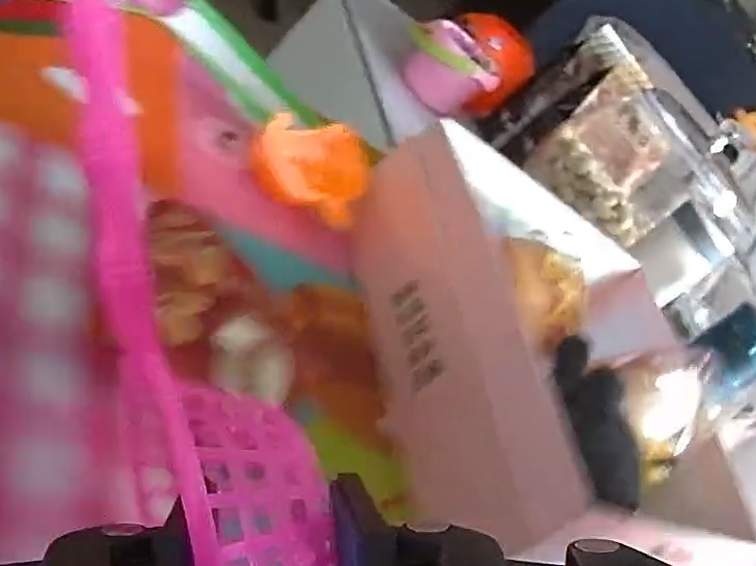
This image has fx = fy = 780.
Prompt: If a cord tied at the lens exactly reached the pink toy strainer, would it be too short for the orange toy?
Response: Yes

Prompt: After a quarter turn to the right, which edge would the pink toy strainer be closer to, the top or bottom?
Response: Top

